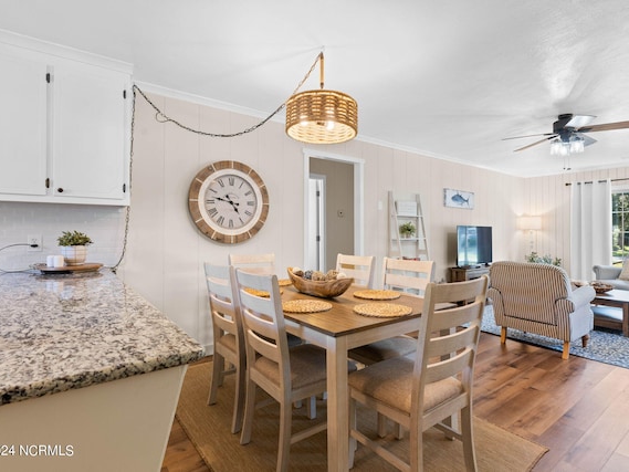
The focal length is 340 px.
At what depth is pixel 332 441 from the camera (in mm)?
1454

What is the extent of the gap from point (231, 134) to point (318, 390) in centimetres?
259

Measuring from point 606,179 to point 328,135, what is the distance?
6363 millimetres

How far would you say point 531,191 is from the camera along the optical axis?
23.0ft

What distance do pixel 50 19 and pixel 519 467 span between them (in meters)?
3.59

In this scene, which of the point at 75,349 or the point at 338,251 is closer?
the point at 75,349

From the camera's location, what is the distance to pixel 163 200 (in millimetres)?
3053

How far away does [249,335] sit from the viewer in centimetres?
182

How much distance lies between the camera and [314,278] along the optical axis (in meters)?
2.09

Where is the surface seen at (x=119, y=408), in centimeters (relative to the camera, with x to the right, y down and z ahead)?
(-35, 32, 64)

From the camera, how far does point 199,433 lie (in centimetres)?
203

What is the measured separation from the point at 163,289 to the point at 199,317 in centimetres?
43

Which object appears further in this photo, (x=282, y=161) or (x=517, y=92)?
(x=282, y=161)

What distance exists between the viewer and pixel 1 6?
1.97m

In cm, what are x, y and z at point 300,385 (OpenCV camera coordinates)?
(-7, 72, 166)

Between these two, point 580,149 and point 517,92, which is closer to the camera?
point 517,92

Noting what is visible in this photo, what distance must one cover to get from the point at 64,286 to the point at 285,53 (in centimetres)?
195

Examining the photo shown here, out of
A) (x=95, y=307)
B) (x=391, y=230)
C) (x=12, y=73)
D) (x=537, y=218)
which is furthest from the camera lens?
(x=537, y=218)

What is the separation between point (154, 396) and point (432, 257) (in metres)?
5.17

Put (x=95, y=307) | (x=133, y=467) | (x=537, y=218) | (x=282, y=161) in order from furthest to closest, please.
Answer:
1. (x=537, y=218)
2. (x=282, y=161)
3. (x=95, y=307)
4. (x=133, y=467)

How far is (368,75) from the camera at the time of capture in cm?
271

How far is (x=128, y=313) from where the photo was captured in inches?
41.6

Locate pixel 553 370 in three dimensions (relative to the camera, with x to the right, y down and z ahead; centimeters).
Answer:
(202, 114, 281)
